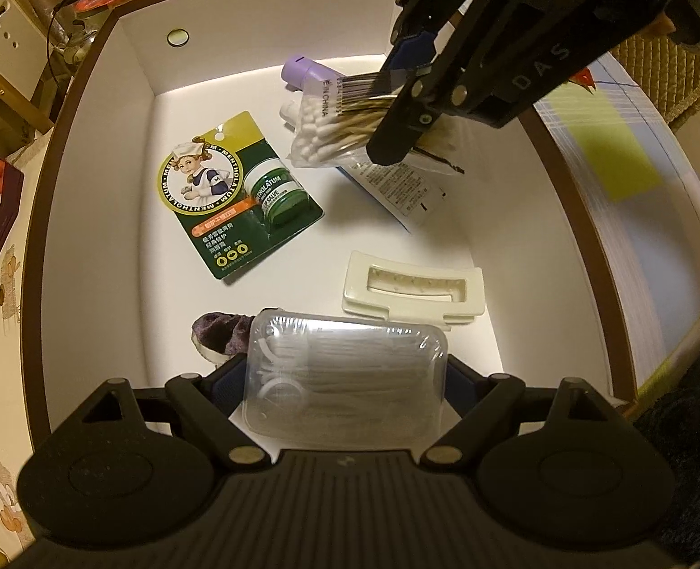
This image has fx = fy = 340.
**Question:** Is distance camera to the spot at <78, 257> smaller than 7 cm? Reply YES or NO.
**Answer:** NO

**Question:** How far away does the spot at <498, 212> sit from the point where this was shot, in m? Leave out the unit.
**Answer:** 0.181

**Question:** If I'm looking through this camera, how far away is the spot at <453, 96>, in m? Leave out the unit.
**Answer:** 0.096

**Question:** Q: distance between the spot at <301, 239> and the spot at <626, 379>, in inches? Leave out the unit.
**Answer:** 8.3

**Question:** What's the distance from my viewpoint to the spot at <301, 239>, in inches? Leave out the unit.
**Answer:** 9.3

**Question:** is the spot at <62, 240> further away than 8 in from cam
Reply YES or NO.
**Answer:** NO

